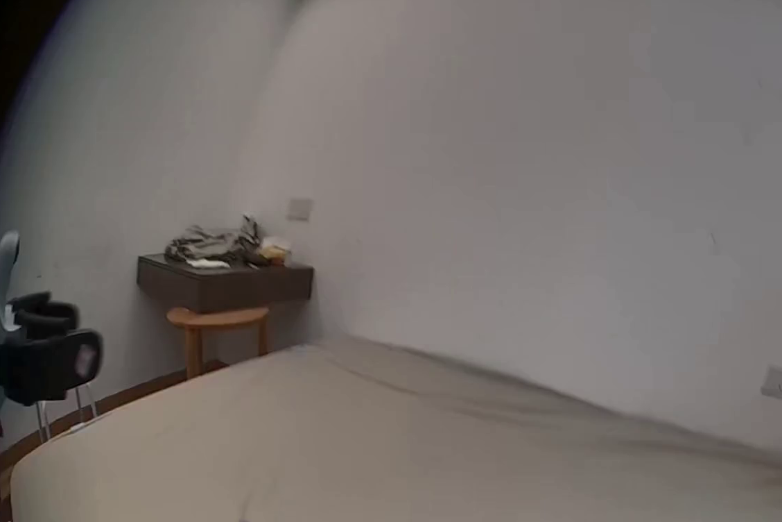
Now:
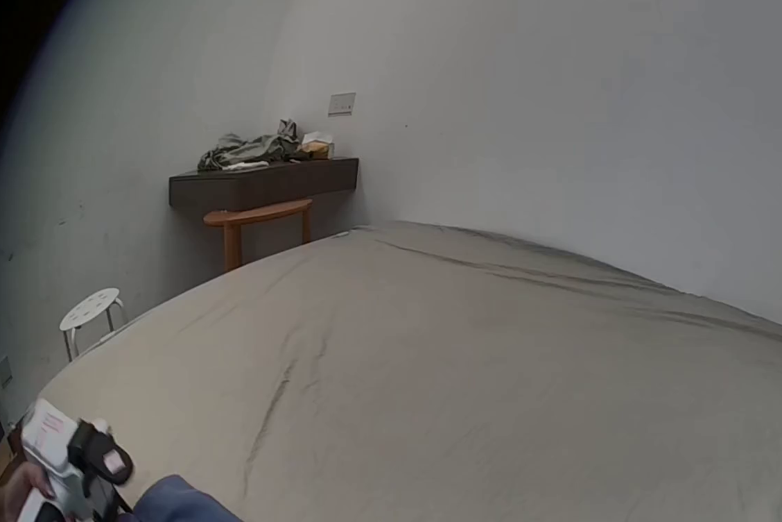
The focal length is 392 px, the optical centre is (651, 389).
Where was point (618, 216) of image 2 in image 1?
[557, 342]
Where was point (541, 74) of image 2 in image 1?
[483, 198]
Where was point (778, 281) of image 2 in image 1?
[715, 396]
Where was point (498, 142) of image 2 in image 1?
[443, 265]
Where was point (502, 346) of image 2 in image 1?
[442, 491]
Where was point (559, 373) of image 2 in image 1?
[494, 519]
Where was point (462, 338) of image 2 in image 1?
[404, 482]
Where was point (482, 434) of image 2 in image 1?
out of view
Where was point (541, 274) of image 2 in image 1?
[484, 404]
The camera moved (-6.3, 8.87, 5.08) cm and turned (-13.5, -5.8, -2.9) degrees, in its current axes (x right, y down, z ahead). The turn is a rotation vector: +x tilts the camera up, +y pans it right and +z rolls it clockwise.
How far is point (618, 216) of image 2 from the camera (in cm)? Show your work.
In image 1: (557, 342)
Lens distortion: too large to triangulate
Depth ≈ 123.5 cm
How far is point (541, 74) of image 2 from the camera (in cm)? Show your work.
In image 1: (483, 198)
Lens distortion: too large to triangulate
Depth ≈ 101.2 cm
